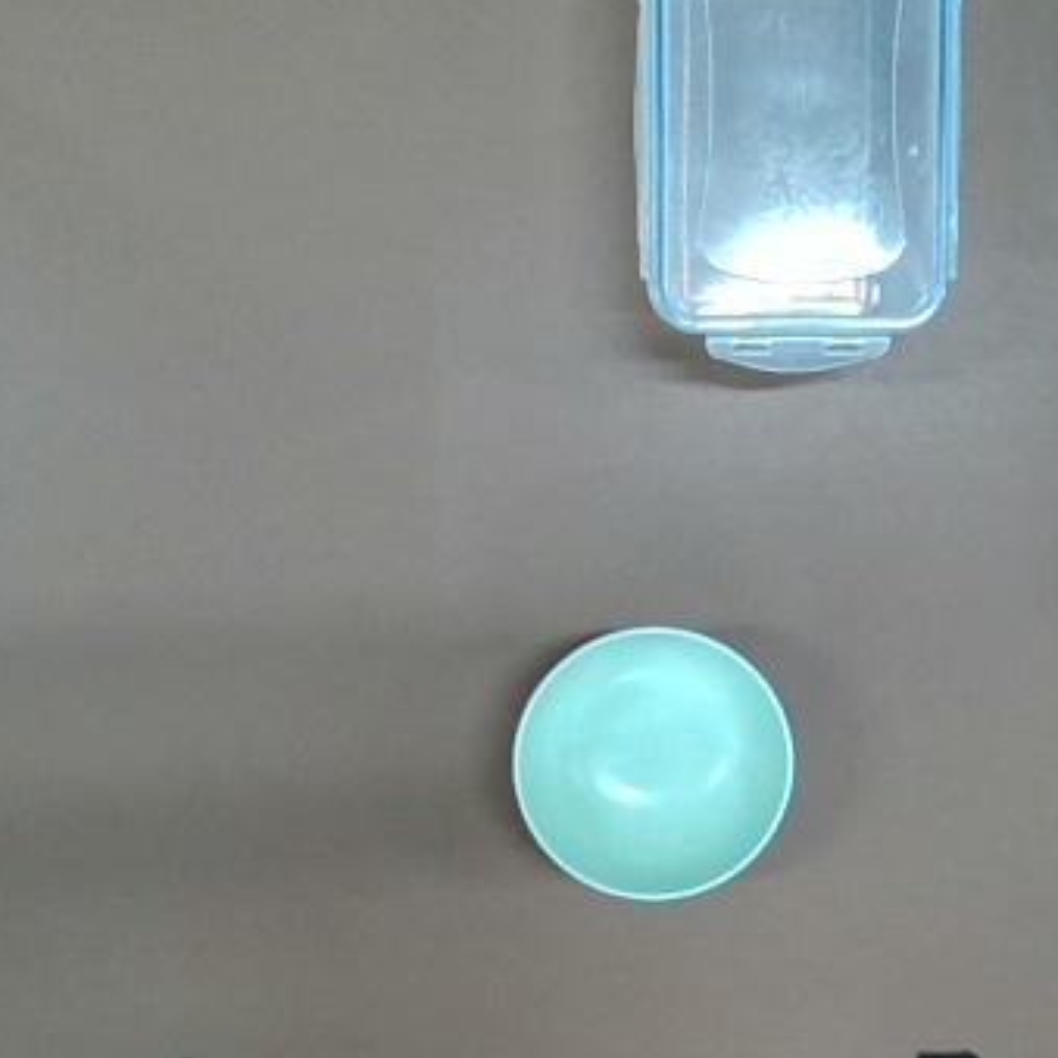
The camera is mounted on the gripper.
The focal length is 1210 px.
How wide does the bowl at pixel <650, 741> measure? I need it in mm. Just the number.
140
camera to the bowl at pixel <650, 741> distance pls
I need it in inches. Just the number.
24.2
